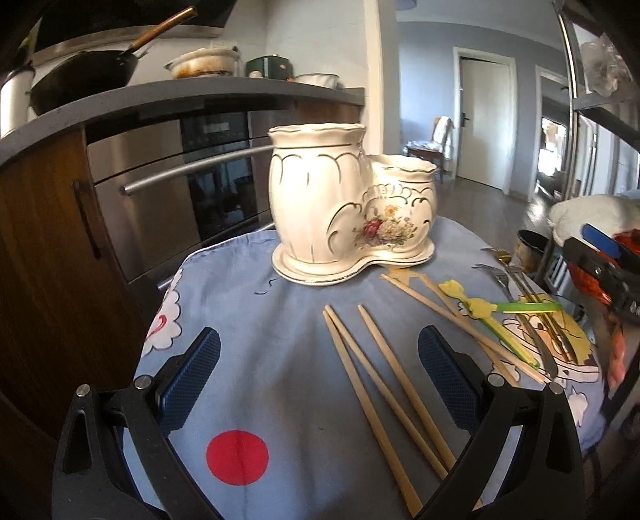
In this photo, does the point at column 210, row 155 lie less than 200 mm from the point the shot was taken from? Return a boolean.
False

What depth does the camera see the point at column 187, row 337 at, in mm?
182 mm.

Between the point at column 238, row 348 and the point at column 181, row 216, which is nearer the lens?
The point at column 238, row 348.

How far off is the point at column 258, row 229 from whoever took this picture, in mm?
662 mm.

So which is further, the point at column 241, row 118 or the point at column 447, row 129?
The point at column 447, row 129.

